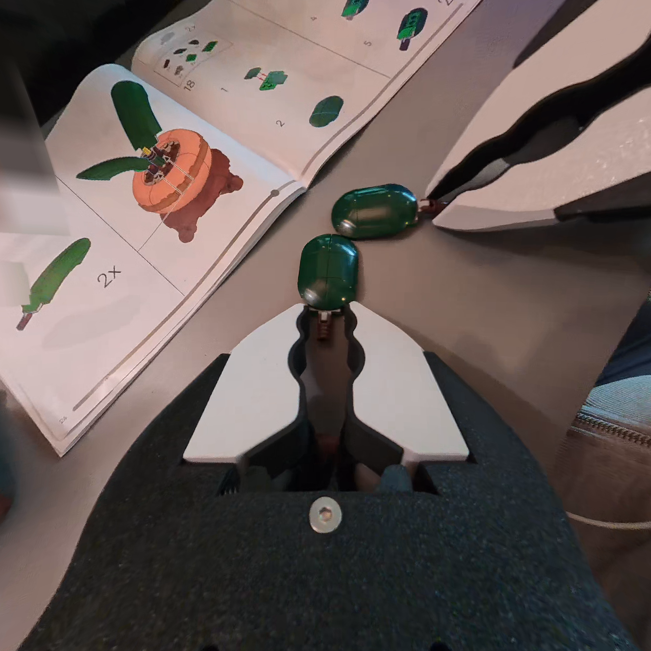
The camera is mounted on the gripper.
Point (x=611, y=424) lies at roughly sixteen centimetres from the camera.
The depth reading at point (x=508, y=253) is fifteen centimetres.
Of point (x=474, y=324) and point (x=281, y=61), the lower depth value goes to point (x=474, y=324).
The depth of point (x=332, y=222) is sixteen centimetres.
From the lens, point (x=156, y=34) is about twenty centimetres away.
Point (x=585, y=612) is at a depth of four centimetres.
